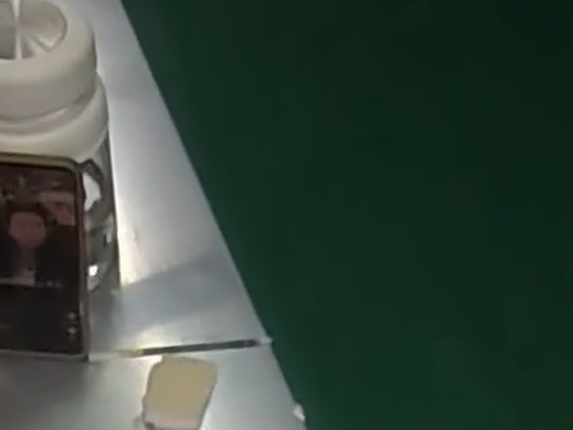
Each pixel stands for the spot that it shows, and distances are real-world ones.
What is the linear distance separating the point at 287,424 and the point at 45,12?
1.019 ft

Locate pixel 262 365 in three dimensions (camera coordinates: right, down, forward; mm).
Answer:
(-17, 106, 677)

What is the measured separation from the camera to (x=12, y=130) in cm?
57.8

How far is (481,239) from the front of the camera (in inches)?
29.73

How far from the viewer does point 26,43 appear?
1.856ft

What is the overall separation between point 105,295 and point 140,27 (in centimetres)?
33.0

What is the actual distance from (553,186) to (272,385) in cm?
25.9

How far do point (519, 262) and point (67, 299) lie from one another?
1.166 feet

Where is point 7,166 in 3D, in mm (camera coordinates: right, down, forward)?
(-172, -30, 583)

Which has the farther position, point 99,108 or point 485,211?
point 485,211

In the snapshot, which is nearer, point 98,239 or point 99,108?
point 99,108

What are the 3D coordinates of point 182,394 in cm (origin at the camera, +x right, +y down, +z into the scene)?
(-7.2, 12.4, 65.5)

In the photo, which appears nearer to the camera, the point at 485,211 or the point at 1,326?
the point at 1,326

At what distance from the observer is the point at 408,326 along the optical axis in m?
0.789

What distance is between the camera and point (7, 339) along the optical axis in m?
0.655

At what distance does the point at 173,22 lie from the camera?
3.037 feet

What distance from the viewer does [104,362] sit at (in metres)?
0.673

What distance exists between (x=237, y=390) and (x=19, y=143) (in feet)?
0.737

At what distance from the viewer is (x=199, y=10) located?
35.89 inches

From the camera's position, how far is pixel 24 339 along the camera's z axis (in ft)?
2.150

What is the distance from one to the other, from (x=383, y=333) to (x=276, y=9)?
1.058ft
